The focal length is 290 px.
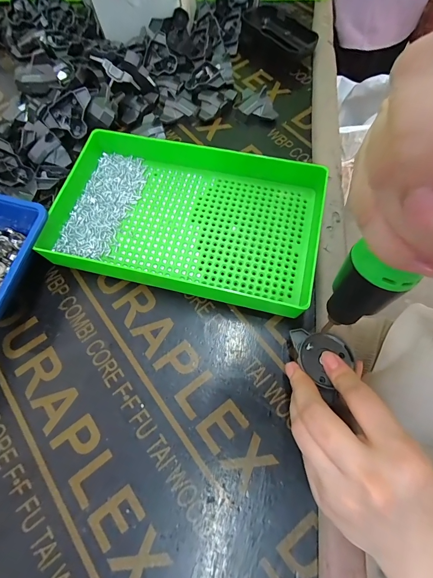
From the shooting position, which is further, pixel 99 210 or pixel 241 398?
pixel 99 210

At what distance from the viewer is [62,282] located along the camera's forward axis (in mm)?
282

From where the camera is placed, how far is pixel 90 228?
28.5cm

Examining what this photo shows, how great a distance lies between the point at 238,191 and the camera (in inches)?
11.88

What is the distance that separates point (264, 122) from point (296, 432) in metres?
0.337

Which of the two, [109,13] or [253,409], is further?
[109,13]

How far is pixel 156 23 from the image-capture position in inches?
14.60

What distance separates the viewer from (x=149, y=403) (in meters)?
0.239

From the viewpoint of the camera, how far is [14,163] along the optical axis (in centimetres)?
32.1

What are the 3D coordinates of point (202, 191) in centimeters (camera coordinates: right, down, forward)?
(-1.5, -10.1, 30.2)

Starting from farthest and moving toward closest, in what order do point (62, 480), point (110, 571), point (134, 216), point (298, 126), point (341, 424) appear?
1. point (298, 126)
2. point (134, 216)
3. point (62, 480)
4. point (110, 571)
5. point (341, 424)

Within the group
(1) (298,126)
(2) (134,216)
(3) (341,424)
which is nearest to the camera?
(3) (341,424)

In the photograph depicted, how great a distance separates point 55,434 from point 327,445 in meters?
0.206

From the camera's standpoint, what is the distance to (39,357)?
255 millimetres

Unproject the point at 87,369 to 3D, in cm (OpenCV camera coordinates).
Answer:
(-11.2, 7.0, 25.0)

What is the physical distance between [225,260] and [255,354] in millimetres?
89

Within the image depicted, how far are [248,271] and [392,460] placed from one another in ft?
0.548

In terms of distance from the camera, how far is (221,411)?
233 mm

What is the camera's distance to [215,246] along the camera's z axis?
27.6cm

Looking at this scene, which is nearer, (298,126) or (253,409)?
(253,409)

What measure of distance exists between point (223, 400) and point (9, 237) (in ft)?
0.851

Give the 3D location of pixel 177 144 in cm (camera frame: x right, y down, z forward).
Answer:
(-3.9, -14.5, 29.2)

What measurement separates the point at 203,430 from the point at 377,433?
0.124 meters
